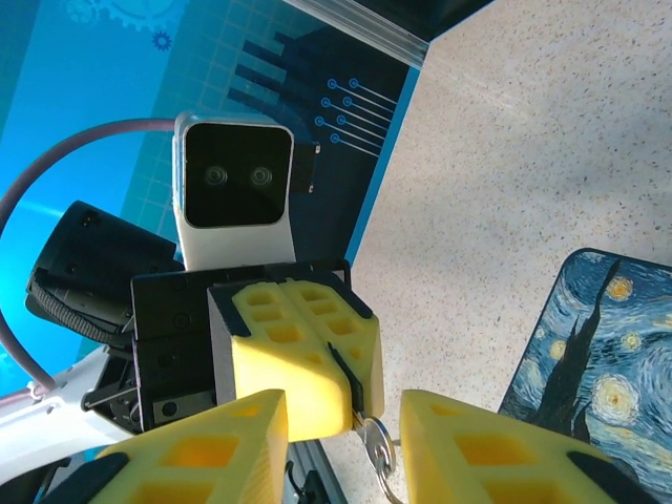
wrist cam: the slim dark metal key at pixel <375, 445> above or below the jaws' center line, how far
Down: 1.8 centimeters

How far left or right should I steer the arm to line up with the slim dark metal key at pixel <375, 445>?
Right: 0.8 centimeters

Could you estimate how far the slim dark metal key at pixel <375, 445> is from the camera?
10.5 centimeters

